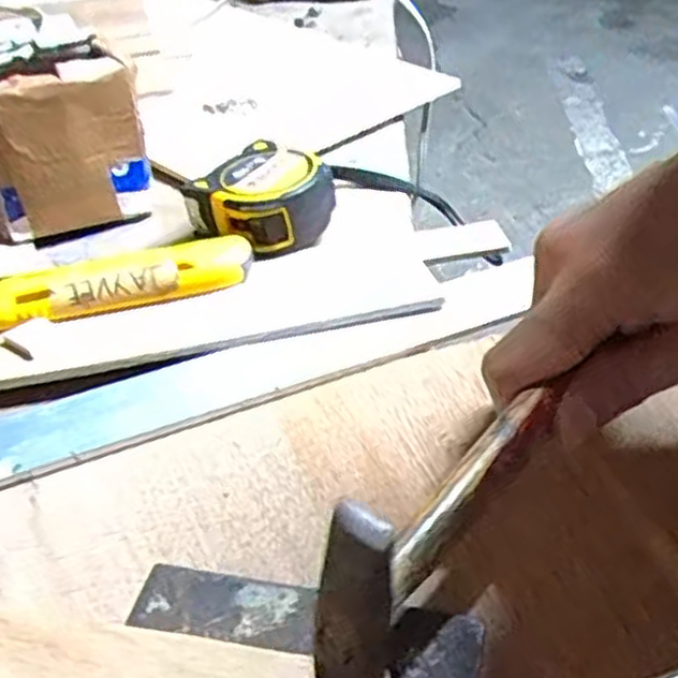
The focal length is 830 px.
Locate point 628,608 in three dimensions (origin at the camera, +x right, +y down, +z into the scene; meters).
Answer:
(0.099, 0.093, 0.272)

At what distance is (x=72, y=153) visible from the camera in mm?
462

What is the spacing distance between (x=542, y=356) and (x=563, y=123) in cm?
233.1

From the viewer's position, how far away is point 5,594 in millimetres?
291

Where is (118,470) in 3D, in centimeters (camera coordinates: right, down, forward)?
(-8.7, 5.3, 33.5)

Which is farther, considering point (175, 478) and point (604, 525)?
point (175, 478)

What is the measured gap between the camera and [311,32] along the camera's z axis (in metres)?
0.754

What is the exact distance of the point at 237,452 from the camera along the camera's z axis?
1.113 ft

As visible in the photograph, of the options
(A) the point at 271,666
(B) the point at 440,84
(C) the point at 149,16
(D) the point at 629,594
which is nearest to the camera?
(A) the point at 271,666

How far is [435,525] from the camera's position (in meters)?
0.225

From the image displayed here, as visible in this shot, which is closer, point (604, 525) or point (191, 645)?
point (191, 645)

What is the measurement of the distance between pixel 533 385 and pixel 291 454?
0.380 feet

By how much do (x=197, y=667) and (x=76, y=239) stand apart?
30.4 centimetres

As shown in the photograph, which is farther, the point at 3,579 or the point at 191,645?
the point at 3,579

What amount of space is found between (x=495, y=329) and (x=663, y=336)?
13.2 centimetres

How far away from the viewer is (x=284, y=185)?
1.456ft

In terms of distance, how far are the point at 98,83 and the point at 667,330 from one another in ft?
1.072

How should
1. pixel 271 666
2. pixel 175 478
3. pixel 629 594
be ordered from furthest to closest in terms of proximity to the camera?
pixel 175 478, pixel 629 594, pixel 271 666

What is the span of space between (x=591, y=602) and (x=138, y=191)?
0.343m

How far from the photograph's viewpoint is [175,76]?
0.652 meters

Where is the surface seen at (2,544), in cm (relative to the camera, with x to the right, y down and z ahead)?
(-12.3, 7.6, 31.0)

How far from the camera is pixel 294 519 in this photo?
1.021ft

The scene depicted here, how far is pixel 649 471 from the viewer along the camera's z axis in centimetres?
32.1
